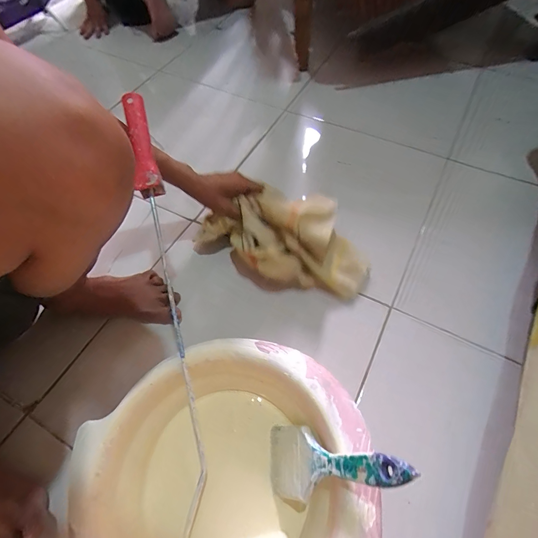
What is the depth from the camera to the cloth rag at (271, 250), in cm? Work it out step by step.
Opposite edges: (195, 236), (369, 269)
Real span across the view: about 28.8 cm
Span in the image = sqrt((369 - 195)^2 + (269 - 236)^2) = 177 px
Focal length: about 320 px
Distance from the camera = focal length * real span / span in the image = 320 * 28.8 / 177 = 52.1 cm
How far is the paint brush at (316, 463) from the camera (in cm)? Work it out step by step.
Opposite edges: (270, 474), (419, 474)
Real span across the view: about 15.1 cm
Span in the image = 419 - 270 = 149 px
Distance from the camera = focal length * real span / span in the image = 320 * 15.1 / 149 = 32.4 cm
